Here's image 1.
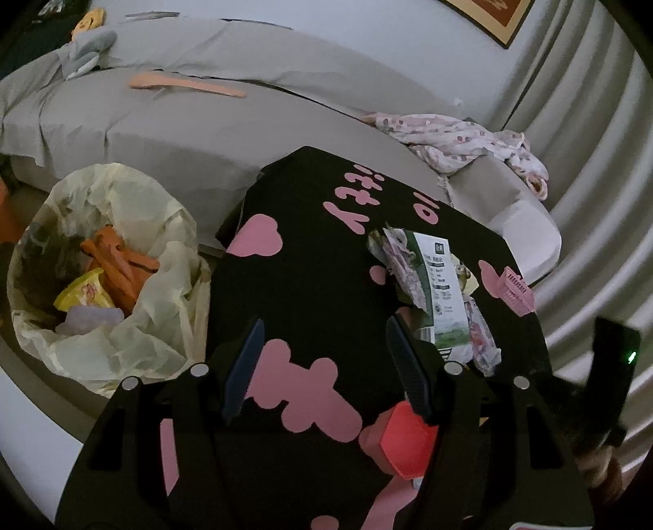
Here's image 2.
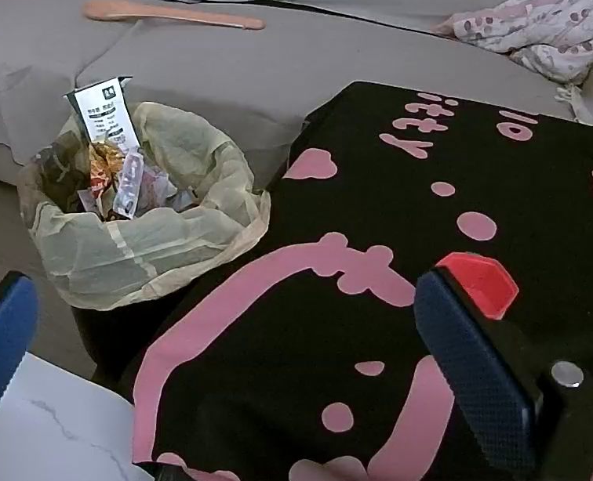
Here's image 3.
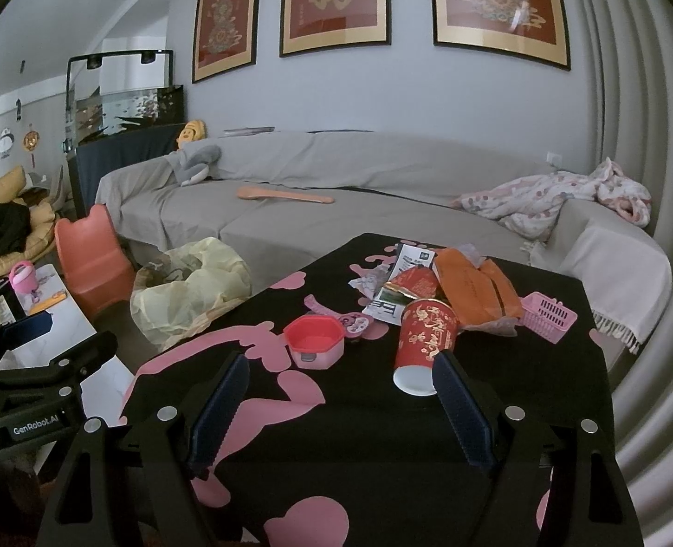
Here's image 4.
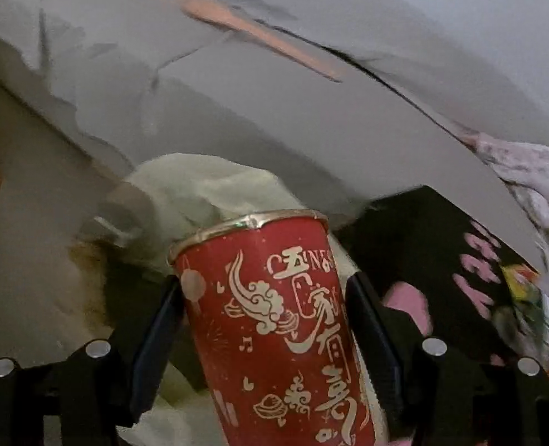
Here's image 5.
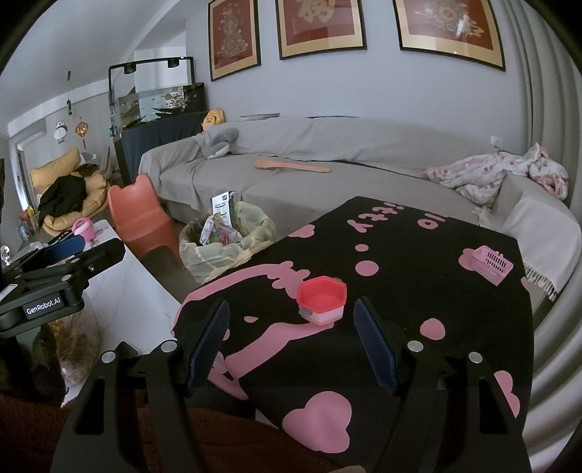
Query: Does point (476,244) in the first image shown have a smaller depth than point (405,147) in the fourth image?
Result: yes
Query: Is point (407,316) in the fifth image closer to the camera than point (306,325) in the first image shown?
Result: no
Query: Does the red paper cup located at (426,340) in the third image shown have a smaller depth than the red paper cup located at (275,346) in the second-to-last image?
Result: no
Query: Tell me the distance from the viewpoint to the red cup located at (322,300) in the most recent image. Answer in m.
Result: 0.290
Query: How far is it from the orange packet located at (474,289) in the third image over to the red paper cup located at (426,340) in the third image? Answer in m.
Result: 0.127
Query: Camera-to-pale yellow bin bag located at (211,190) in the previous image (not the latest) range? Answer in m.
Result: 0.292
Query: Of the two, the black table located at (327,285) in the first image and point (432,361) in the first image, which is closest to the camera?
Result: point (432,361) in the first image
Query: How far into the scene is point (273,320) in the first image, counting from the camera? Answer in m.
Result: 0.211
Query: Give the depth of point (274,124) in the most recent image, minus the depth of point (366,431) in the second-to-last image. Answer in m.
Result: 1.345
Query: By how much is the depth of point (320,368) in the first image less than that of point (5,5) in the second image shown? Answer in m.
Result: 0.842
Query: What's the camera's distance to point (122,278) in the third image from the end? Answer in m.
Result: 0.915
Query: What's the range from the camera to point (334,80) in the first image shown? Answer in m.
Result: 0.805
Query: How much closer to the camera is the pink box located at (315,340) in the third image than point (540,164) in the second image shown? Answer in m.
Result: 0.234
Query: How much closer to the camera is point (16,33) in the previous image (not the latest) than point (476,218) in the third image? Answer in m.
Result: 0.339
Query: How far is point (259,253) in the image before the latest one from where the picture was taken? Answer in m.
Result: 0.099
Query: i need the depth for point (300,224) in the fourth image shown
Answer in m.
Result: 0.108
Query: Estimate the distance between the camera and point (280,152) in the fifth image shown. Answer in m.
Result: 1.481
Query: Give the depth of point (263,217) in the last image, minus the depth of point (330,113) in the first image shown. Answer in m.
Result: -0.225
